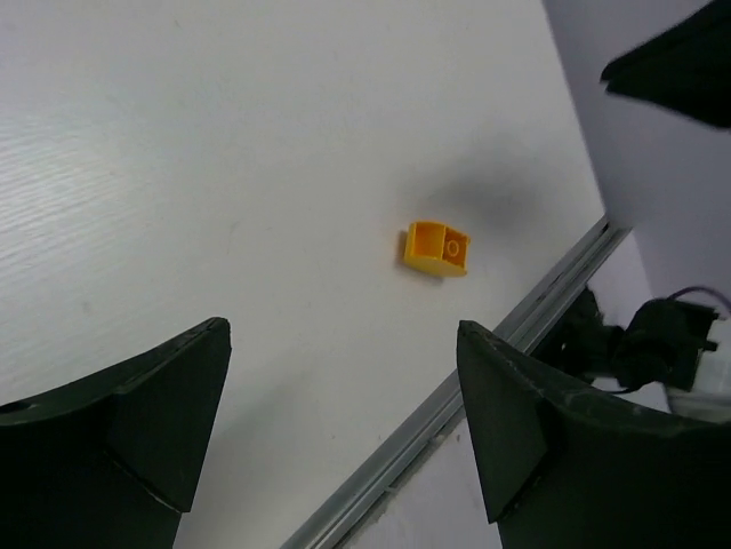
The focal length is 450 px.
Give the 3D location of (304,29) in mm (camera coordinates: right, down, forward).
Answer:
(-41, -194, 347)

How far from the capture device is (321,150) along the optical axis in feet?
1.15

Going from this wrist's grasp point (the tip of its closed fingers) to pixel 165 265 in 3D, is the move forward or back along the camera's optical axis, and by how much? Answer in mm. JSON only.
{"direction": "forward", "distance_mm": 122}

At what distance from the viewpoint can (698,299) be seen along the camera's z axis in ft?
2.27

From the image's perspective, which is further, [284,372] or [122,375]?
[284,372]

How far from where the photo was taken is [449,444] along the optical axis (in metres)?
0.41

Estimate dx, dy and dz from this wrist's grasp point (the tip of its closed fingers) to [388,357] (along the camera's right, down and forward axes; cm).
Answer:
(3.2, 4.9, 22.9)

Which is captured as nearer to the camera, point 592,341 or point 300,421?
point 300,421

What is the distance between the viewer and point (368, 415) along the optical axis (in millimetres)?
361

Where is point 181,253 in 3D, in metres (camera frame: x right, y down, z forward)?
(-0.109, -0.016, 0.278)

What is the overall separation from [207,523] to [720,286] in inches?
29.95

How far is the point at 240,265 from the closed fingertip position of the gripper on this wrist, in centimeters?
17.1

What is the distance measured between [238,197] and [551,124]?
1.487 ft

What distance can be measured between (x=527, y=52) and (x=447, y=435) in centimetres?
46.7

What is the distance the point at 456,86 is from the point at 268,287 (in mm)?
299

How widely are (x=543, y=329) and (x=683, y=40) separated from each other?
0.34 meters

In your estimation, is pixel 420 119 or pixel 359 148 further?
pixel 420 119

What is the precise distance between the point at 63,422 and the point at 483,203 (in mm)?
457

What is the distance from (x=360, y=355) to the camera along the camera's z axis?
36.0 centimetres

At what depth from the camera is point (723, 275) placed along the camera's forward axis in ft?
2.15

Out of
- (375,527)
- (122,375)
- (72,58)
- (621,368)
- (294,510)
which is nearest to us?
(122,375)

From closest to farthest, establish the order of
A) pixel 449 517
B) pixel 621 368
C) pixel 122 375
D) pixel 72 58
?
pixel 122 375
pixel 72 58
pixel 449 517
pixel 621 368

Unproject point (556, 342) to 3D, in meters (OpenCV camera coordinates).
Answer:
(0.239, 0.076, 0.533)

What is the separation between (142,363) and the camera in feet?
0.34

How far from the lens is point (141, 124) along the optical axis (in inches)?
10.56

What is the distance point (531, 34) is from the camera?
1.846 feet

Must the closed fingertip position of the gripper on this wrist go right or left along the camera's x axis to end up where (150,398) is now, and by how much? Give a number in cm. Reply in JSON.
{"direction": "left", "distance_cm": 3.8}
